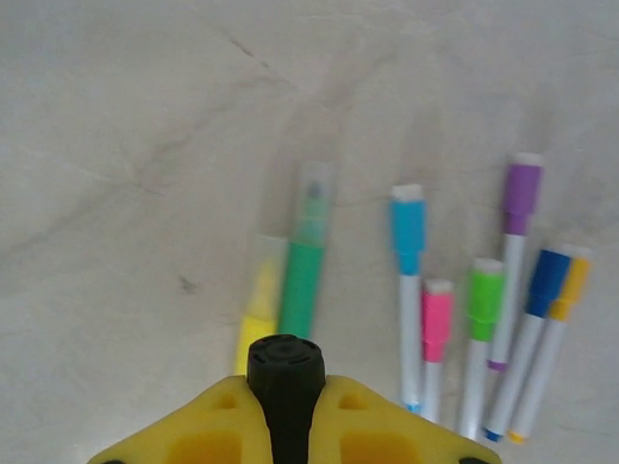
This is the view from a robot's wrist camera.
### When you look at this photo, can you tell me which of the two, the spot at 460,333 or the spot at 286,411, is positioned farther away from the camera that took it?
The spot at 460,333.

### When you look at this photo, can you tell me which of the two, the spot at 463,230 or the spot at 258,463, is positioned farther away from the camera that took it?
The spot at 463,230.

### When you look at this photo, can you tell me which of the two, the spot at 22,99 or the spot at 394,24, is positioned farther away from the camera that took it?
The spot at 394,24.

